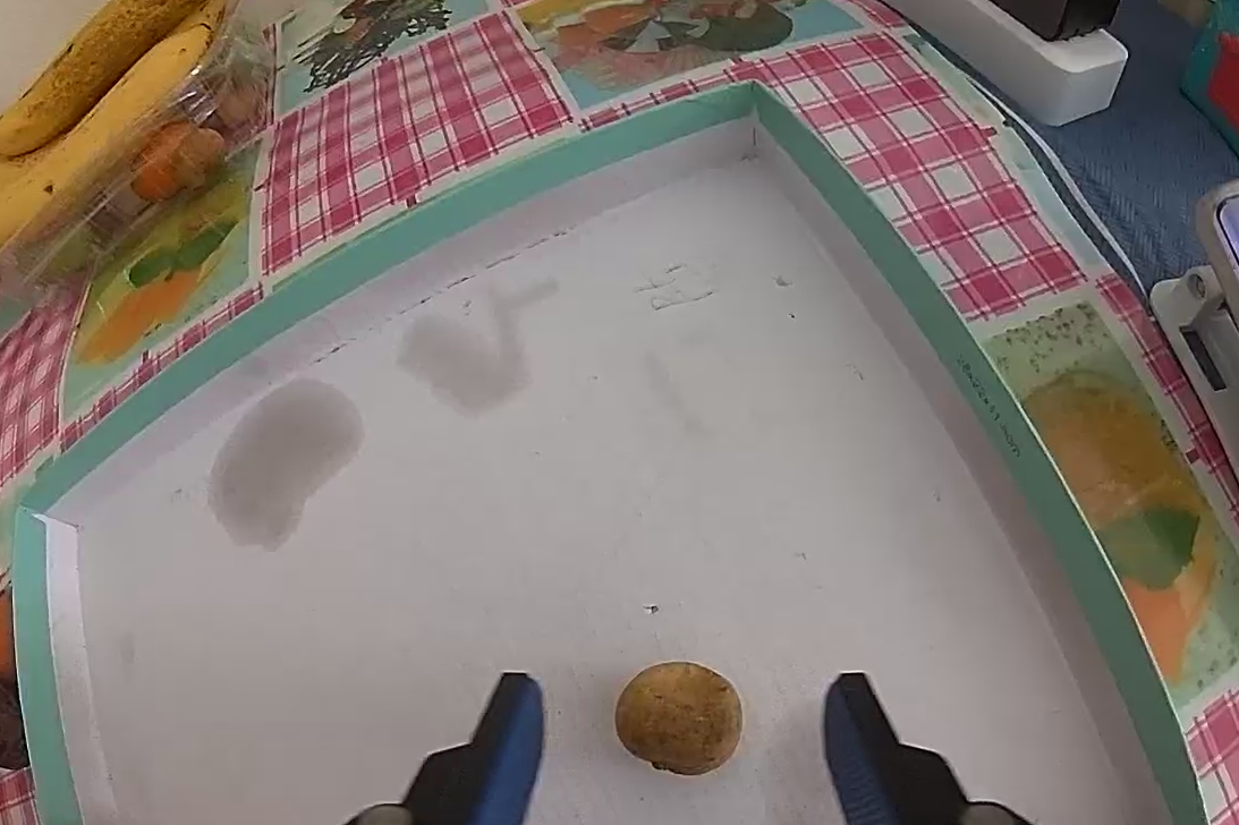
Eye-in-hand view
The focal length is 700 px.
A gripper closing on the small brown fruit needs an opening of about 2.6 cm.
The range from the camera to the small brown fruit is 12.9 cm.
